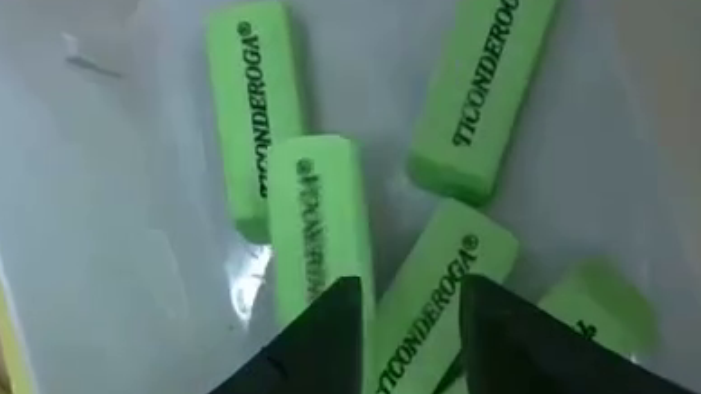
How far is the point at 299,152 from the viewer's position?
0.418 ft

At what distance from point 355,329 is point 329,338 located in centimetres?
1.1

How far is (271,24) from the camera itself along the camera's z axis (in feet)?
0.461

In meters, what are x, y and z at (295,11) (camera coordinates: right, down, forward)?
(-0.014, -0.046, 0.150)

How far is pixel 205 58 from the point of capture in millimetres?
155

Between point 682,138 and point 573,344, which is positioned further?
point 682,138

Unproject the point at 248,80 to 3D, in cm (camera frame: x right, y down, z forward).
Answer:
(-2.4, -2.7, 14.0)

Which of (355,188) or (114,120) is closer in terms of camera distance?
(355,188)

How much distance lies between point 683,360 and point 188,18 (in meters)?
0.146

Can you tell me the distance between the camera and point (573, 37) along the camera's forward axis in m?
0.138

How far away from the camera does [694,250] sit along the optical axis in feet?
0.428

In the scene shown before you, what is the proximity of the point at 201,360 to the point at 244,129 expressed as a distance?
62 mm

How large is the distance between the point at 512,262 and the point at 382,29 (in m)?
0.065

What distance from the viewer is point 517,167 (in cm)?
14.1

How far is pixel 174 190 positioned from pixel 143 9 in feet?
0.156

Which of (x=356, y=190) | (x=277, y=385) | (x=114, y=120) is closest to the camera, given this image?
(x=277, y=385)

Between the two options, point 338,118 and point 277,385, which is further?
point 338,118

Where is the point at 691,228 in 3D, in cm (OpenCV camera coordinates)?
(7.7, 0.7, 13.1)

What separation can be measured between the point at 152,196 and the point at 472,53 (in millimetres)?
87

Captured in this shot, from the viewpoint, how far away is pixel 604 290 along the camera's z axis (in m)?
0.129

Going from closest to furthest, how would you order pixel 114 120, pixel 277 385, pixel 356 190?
pixel 277 385 → pixel 356 190 → pixel 114 120

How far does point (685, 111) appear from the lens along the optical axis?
0.130 meters

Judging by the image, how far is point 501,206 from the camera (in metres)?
0.141
